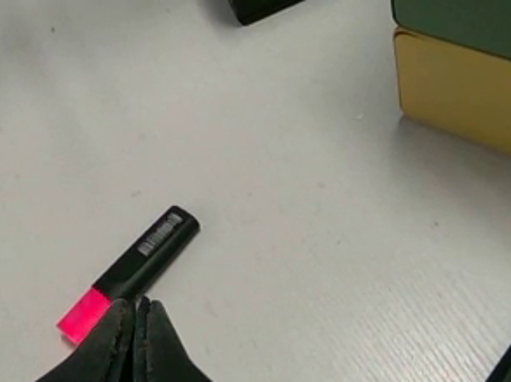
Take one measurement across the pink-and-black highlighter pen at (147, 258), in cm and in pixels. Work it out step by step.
Physical size ≈ 10.5 cm
Edges: (68, 338), (191, 215)
Size in the image = √((191 - 68)² + (338 - 215)²) = 174 px
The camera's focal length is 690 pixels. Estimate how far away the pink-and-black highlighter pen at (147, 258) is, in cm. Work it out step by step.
Distance = focal length · physical size / size in the image = 690 · 10.5 / 174 = 41.6 cm
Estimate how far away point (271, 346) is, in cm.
37.4
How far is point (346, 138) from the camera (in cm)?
42.6
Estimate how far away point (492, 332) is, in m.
0.340
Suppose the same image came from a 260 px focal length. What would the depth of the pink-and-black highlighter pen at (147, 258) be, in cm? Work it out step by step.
Distance = focal length · physical size / size in the image = 260 · 10.5 / 174 = 15.7 cm
